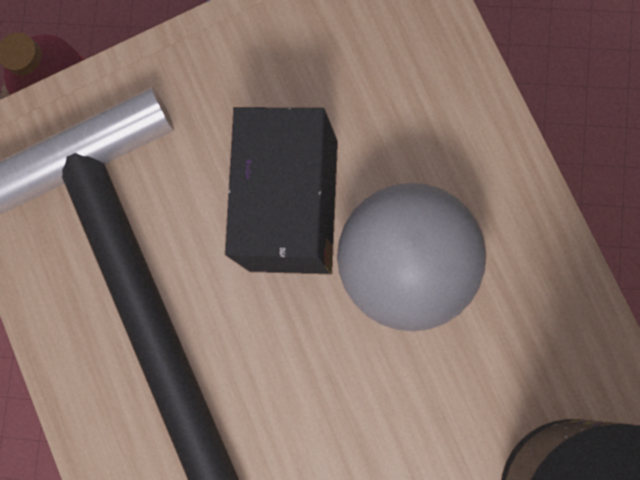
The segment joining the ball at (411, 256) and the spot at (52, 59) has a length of 44.1 cm.
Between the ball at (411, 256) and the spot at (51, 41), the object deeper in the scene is the spot at (51, 41).
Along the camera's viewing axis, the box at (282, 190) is 49.8 cm out.
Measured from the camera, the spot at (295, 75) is 57.6 cm away.
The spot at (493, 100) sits 56.0 cm from the camera.
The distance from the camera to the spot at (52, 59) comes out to 80.5 cm.
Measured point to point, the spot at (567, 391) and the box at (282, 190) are 18.2 cm apart.
